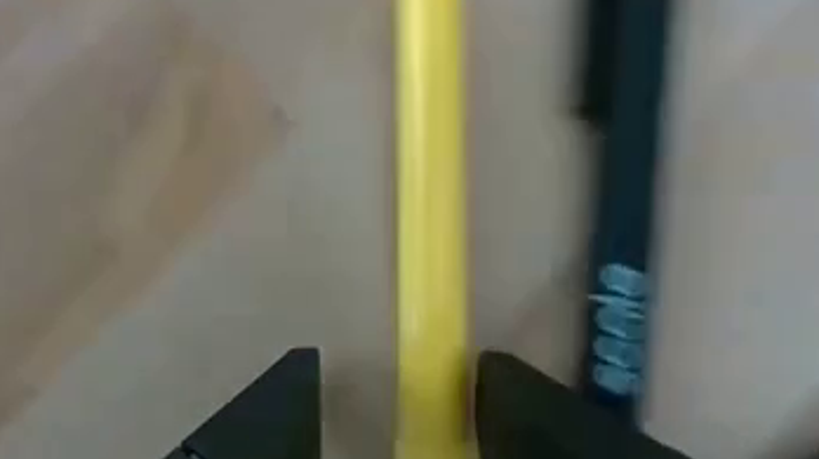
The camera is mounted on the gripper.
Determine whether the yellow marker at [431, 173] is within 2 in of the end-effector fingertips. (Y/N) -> Y
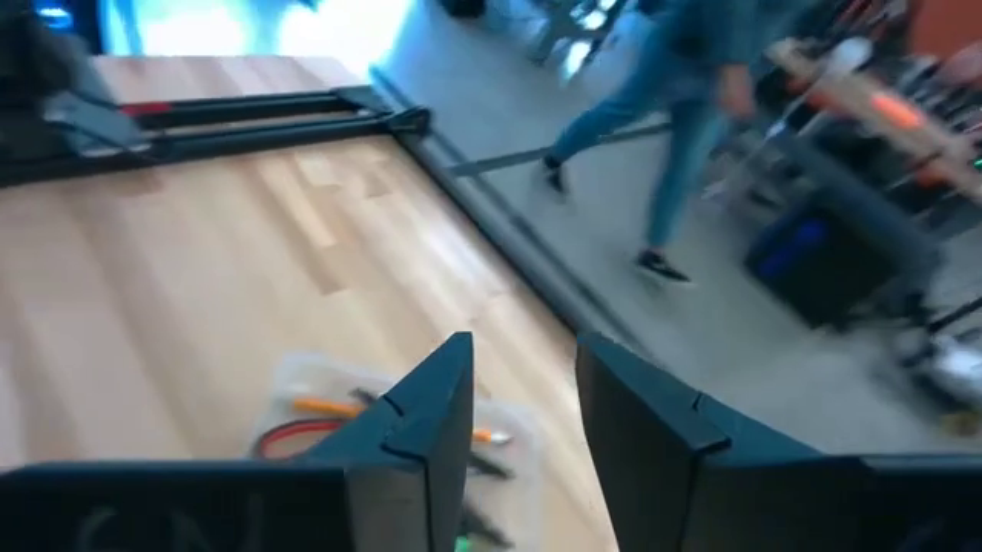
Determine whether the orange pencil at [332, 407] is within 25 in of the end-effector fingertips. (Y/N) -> Y
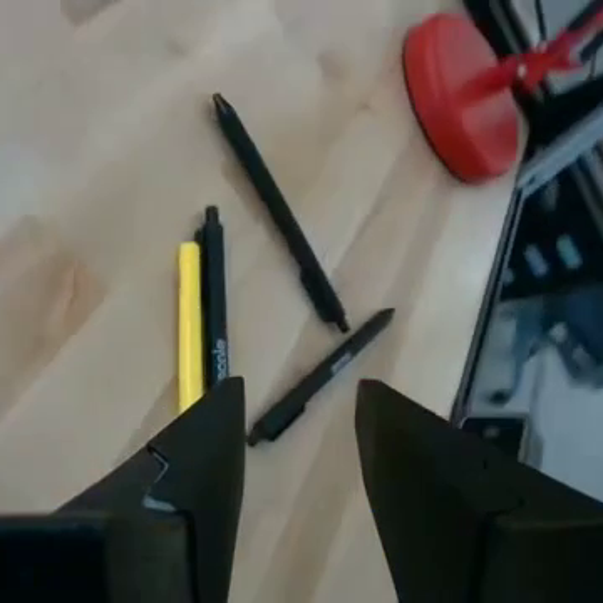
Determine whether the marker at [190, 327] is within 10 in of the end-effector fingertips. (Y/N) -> Y
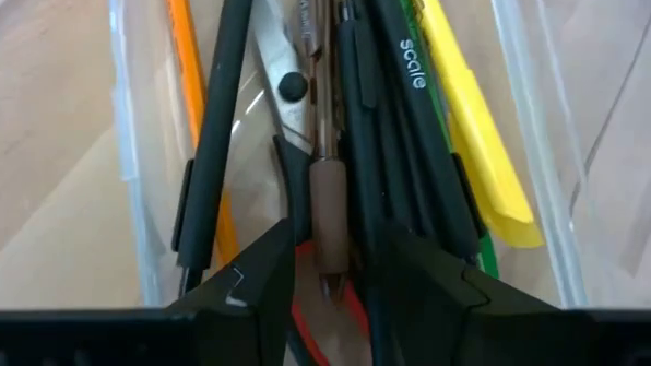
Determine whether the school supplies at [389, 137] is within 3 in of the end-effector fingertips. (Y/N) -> Y
